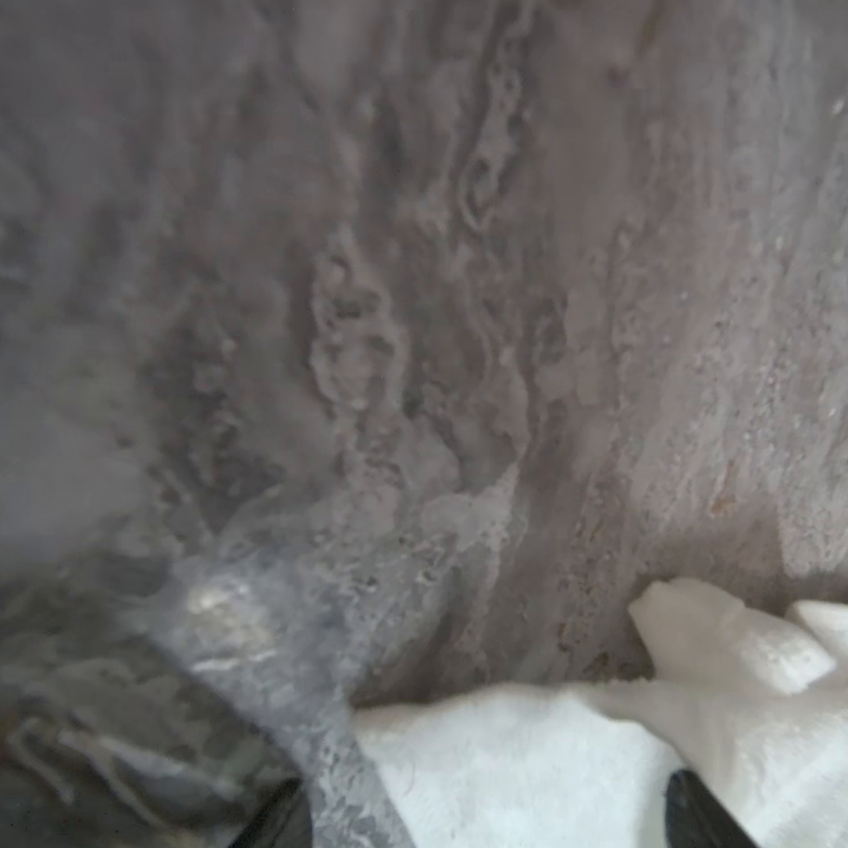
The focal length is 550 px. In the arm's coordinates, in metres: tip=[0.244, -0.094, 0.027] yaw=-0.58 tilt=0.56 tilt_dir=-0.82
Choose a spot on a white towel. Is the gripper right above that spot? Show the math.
White towel: at (489, 809)
Spot straight below the gripper: (433, 724)
Error right in the image: about 0.005 m
Error up in the image: about -0.013 m
Image right, in the arm's axes = (cos(yaw), sin(yaw)) = (cos(-0.58), sin(-0.58)) = (0.836, -0.548)
Image up, in the arm's axes = (-sin(yaw), cos(yaw)) = (0.548, 0.836)
Move = error right * image right + error up * image up = 0.005 * (0.836, -0.548) + (-0.013) * (0.548, 0.836) = (-0.003, -0.014) m
Goal = tip + move = (0.244, -0.094) + (-0.003, -0.014) = (0.241, -0.108) m
Distance to move = sqrt((-0.003)^2 + (-0.014)^2) = 0.014 m
Lined up (within 0.02 m)? 0.014 < 0.02, so yes
